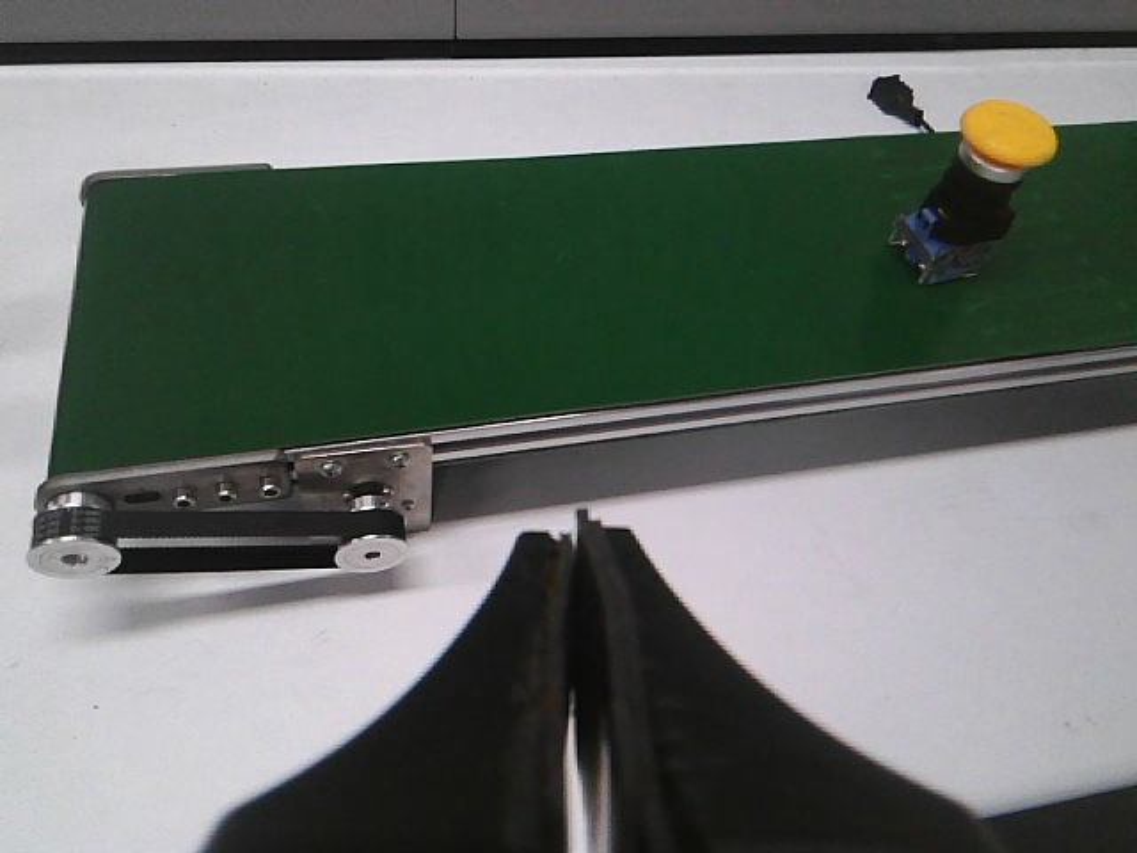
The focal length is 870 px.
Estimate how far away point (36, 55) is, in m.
0.53
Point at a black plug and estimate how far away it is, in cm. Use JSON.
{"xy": [890, 93], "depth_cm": 59.1}
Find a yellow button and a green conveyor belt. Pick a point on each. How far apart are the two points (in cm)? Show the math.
Yellow button: pixel (1008, 134), depth ≈ 34.5 cm
Green conveyor belt: pixel (290, 306), depth ≈ 35.1 cm
Gap across the image ≈ 29.2 cm
Depth gap = 35.1 − 34.5 = 0.6 cm
Total distance = √(gap across the image² + depth gap²) = √(29.2² + 0.6²) = 29.2 cm
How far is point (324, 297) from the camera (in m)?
0.36
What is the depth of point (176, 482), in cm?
30.3
